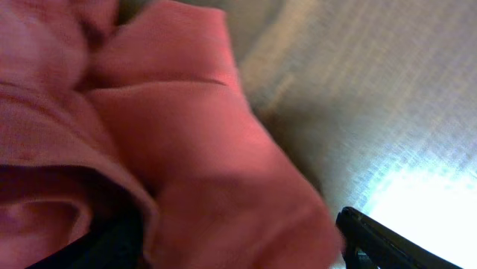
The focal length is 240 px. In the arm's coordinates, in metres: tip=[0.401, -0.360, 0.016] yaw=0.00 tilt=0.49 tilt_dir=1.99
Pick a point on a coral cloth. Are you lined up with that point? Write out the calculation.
Coral cloth: at (124, 108)
Spot straight below the gripper: (237, 220)
Error right in the image ≈ -0.045 m
Error up in the image ≈ 0.044 m
Image right, in the arm's axes = (cos(yaw), sin(yaw)) = (cos(0.00), sin(0.00)) = (1.000, 0.000)
Image up, in the arm's axes = (-sin(yaw), cos(yaw)) = (0.000, 1.000)
Move = error right × image right + error up × image up = -0.045 × (1.000, 0.000) + 0.044 × (0.000, 1.000) = (-0.045, 0.044) m
Target = tip + move = (0.401, -0.360) + (-0.045, 0.044) = (0.356, -0.316) m
Distance to move = √((-0.045)² + 0.044²) = 0.063 m
Lined up (within 0.02 m)? 0.063 ≥ 0.02, so no
